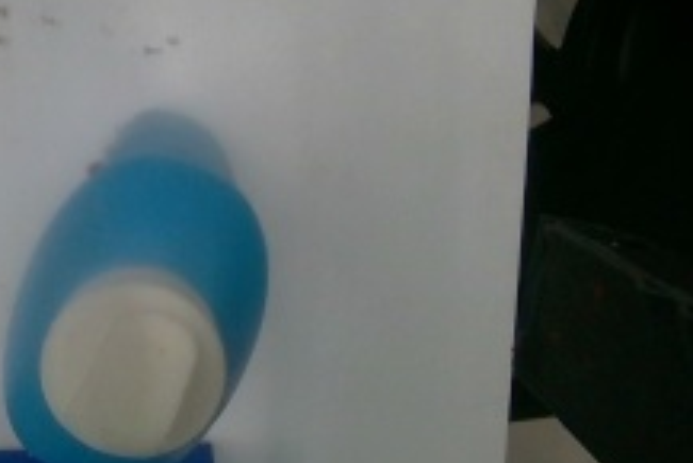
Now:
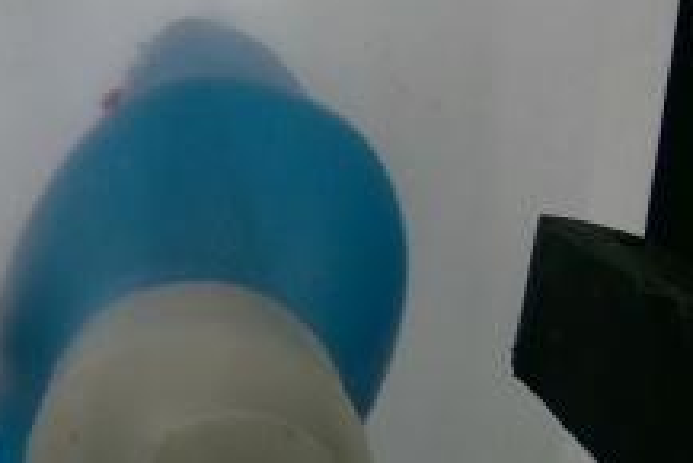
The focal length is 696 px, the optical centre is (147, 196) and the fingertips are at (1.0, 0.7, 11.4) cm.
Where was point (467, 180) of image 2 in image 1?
[367, 240]
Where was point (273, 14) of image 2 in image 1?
[218, 108]
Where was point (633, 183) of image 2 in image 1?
[503, 243]
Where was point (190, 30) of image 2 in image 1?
[152, 118]
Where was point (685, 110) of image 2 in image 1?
[549, 196]
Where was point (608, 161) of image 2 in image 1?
[476, 226]
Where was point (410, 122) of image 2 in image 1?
[324, 194]
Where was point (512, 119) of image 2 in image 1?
[401, 192]
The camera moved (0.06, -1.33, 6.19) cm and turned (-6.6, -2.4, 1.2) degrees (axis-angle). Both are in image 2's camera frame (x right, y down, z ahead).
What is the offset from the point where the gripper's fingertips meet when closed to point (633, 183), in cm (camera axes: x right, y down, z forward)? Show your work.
Match in image 1: (503, 243)
Lens distortion: small
With the camera's turn undone = (503, 243) rotated by (6.6, 2.4, -1.2) degrees = (541, 155)
Parallax in x = 541 - 633 = -92 px
Pixels from centre = 541 - 147 = 394 px
Depth = (focal length × move right - pixels from centre × move ahead) / parallax = (696 × 0.06 - 394 × 6.19) / (-92) = (41.76 - 2438.86) / (-92) = -2397.1 / (-92) = 26.1 cm
Right of the camera ≈ 18.5 cm
Down from the camera ≈ -0.5 cm
Offset = (right, down, depth) - fingertips = (18.5, -0.5, 26.1) - (1.0, 0.7, 11.4) = (17.5, -1.2, 14.7) cm
Between the fingers? no
